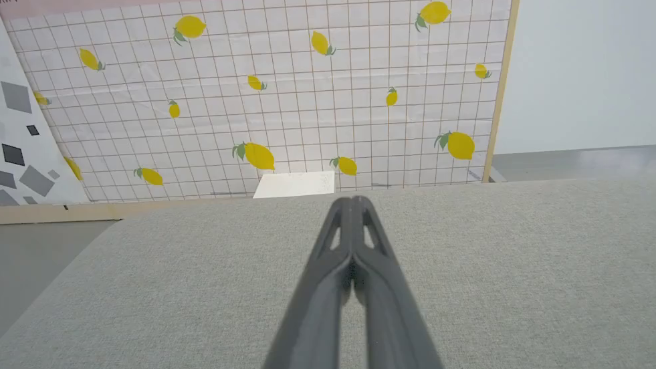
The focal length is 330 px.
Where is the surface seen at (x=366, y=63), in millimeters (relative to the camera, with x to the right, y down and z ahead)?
(98, -314, 839)

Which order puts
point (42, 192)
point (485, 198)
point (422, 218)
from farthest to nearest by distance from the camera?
point (42, 192) > point (485, 198) > point (422, 218)

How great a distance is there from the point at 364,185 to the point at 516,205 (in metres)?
0.62

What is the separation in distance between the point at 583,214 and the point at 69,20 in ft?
3.69

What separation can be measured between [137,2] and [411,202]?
804 mm

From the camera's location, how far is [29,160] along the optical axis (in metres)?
1.01

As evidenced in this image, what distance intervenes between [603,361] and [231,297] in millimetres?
306

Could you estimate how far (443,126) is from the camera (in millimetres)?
915

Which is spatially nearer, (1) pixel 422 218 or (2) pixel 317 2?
(1) pixel 422 218

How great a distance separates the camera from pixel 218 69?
85.3 cm

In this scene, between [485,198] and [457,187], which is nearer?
[485,198]

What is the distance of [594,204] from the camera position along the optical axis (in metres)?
0.39

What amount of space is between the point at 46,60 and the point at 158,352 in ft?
3.12

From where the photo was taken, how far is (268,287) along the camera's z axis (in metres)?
0.32

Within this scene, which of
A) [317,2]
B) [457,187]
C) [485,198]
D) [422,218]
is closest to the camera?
[422,218]

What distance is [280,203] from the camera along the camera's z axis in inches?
18.30

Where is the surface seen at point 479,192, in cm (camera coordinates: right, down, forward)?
(21.0, 1.0, 44.4)

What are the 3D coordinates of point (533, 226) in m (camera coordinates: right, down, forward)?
(0.232, 0.048, 0.358)

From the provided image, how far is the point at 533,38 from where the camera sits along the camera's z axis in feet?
3.17

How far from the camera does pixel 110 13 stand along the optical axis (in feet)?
2.59

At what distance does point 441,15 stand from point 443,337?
0.77 meters

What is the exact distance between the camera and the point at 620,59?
0.99 metres

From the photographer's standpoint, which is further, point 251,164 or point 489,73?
point 251,164
